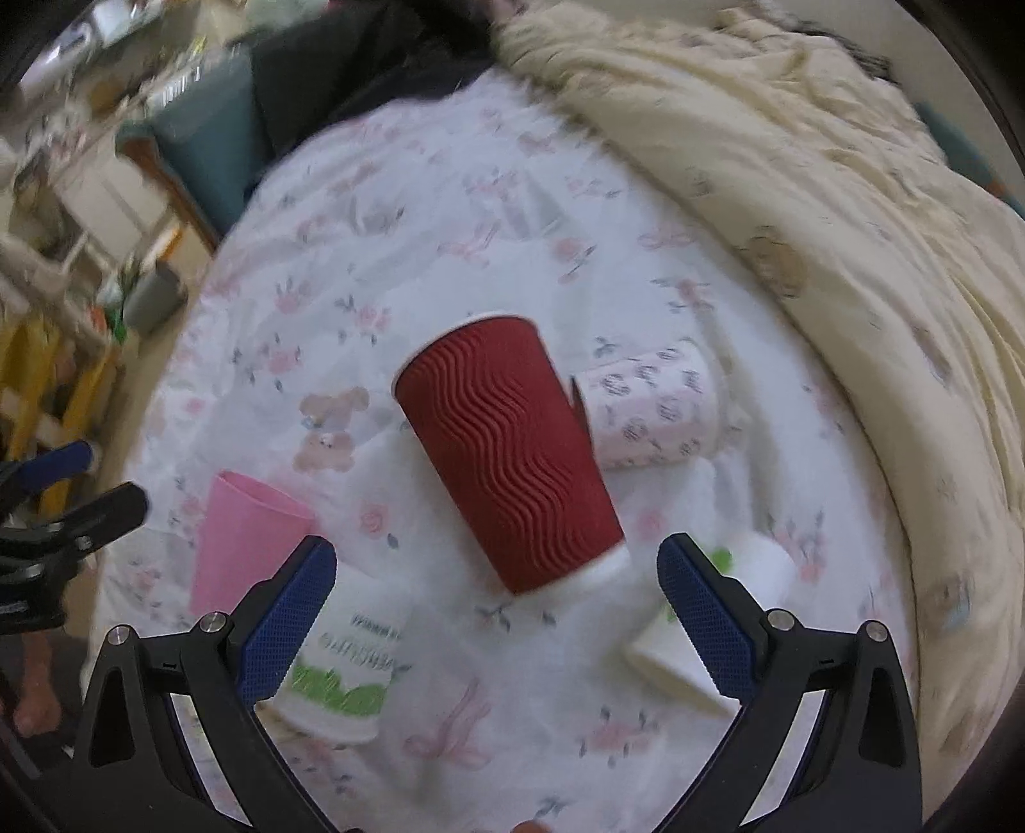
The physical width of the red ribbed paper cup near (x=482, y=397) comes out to 7 cm.
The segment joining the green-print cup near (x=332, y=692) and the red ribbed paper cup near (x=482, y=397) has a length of 15 cm.
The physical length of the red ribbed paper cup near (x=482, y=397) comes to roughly 13 cm.
